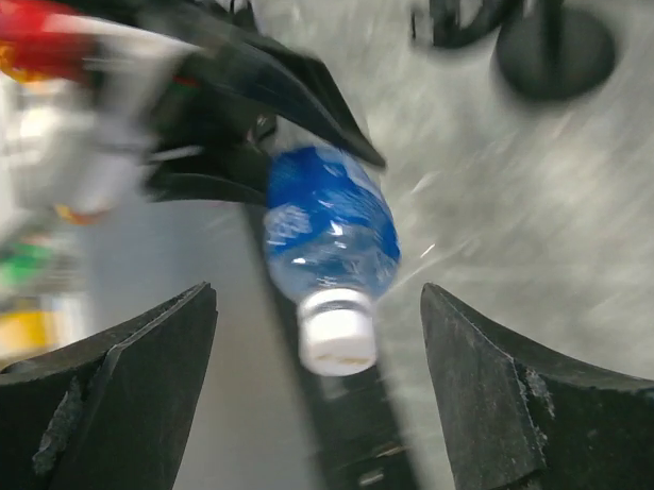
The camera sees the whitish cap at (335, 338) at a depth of 15.5 centimeters.
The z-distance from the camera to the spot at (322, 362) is 16.2 centimeters.
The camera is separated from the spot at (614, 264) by 35.9 centimeters.
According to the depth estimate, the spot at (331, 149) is 22.1 centimeters from the camera.
